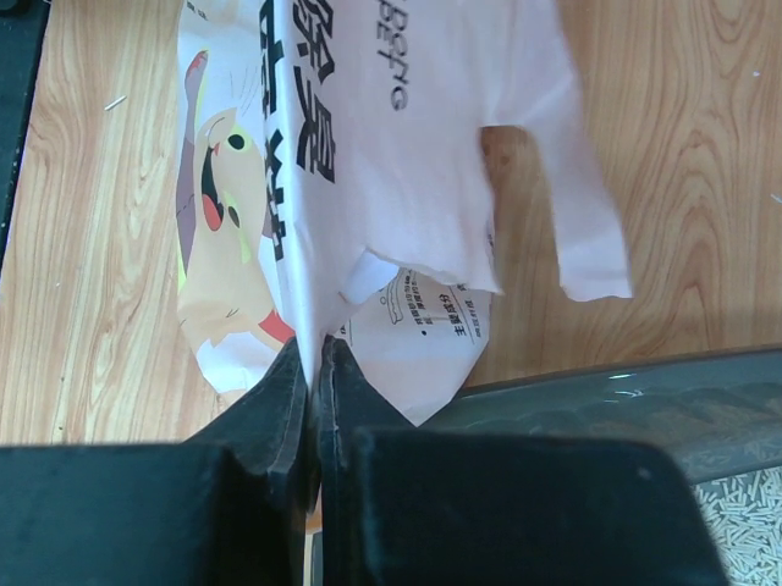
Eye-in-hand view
lateral correction for the bag at [346, 92]	right
the bag at [346, 92] camera range (millimeters)	133
